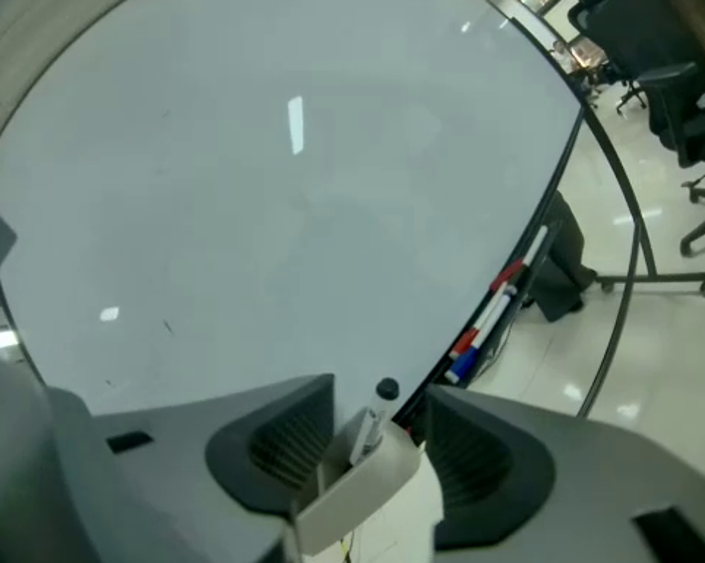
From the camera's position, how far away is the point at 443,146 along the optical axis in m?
0.221

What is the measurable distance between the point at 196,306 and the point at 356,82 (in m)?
0.293

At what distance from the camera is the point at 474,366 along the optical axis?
0.192 metres

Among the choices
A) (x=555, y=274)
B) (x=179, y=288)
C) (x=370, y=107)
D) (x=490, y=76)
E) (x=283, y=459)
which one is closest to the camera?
(x=283, y=459)

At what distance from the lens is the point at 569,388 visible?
609mm

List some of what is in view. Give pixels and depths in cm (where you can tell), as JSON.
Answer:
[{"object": "grey holder", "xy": [360, 490]}, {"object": "whiteboard", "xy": [281, 192], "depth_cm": 19.6}]

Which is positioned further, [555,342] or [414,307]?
[555,342]

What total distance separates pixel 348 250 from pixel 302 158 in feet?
0.337

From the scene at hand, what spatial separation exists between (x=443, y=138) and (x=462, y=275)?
0.169 meters

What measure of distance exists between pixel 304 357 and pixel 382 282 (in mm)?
102

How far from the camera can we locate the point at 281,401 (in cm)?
7.1

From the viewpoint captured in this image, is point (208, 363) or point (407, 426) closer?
point (208, 363)

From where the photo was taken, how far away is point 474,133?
229 mm

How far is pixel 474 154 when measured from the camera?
22.8 centimetres

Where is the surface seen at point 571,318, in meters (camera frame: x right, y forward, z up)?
(1.079, 0.786, -0.202)

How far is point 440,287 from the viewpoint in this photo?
221mm

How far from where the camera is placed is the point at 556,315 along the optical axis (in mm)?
847

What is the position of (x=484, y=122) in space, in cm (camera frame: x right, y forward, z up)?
(18.1, 23.2, 22.6)
